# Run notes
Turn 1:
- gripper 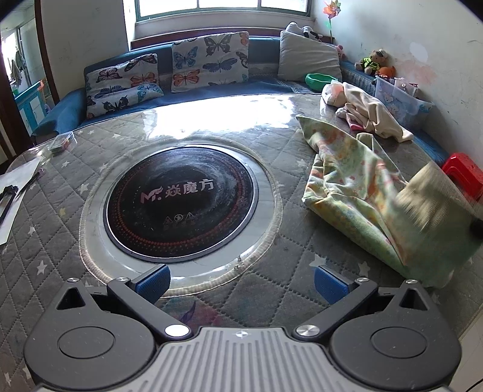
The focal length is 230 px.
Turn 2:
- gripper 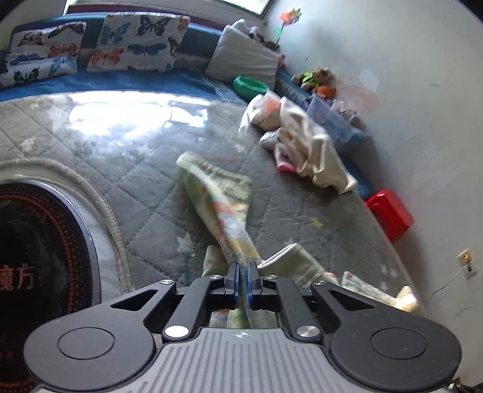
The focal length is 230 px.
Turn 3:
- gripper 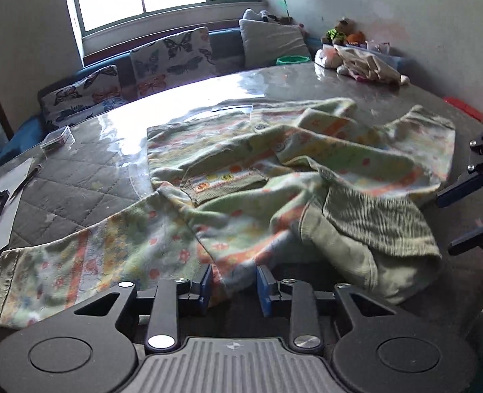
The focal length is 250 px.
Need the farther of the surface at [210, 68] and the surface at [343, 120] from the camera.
surface at [210, 68]
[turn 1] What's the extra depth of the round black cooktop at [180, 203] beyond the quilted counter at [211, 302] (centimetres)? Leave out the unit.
9.1
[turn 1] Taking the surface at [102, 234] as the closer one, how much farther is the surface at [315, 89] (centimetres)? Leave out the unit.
117.3
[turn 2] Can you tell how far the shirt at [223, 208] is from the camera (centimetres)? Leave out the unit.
21.0
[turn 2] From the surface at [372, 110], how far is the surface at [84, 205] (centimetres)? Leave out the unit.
173.1
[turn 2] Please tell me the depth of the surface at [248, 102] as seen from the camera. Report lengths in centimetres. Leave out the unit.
135.9
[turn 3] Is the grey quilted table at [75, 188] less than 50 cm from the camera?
yes
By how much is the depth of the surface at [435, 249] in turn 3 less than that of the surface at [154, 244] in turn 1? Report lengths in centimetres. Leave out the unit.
10.8
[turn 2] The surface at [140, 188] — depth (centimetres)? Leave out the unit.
22.4
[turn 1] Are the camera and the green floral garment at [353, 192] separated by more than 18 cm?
yes
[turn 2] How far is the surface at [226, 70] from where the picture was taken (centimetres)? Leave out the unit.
145.3
